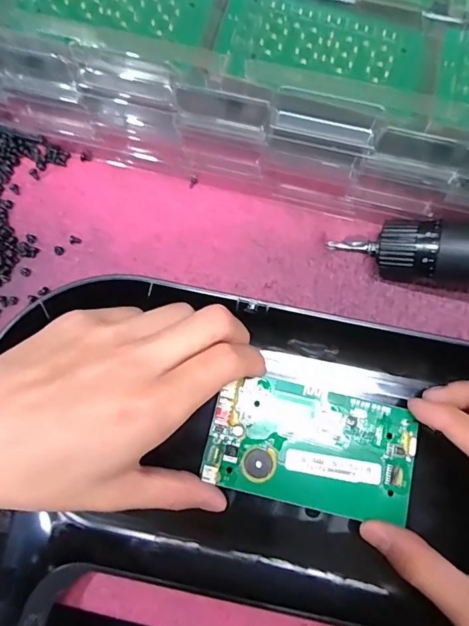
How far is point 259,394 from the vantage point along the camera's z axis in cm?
24.0

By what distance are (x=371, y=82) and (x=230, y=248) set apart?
0.379ft

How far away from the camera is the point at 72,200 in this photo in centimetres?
27.4

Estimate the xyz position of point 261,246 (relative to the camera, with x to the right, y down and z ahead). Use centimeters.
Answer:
(1.6, -4.0, 27.0)

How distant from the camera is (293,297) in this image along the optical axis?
0.869 feet

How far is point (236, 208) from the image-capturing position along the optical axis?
0.28 m

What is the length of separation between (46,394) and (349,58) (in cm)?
22.2

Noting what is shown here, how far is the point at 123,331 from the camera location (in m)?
0.20

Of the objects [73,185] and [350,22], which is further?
[73,185]

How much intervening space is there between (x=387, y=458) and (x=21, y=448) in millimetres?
175

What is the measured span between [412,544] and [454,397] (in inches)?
2.93

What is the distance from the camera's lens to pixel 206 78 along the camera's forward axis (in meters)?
0.23

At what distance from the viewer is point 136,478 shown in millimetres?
205

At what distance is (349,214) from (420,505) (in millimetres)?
174

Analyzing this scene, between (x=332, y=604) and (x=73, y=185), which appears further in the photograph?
(x=73, y=185)

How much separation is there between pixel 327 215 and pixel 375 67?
0.08 metres

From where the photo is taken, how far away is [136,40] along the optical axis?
0.759 ft

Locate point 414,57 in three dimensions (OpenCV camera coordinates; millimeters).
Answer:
(95, -134, 235)

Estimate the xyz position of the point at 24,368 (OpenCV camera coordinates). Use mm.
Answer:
(-90, 24, 190)

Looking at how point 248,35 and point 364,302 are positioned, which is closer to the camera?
point 248,35

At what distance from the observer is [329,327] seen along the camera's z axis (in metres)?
0.26
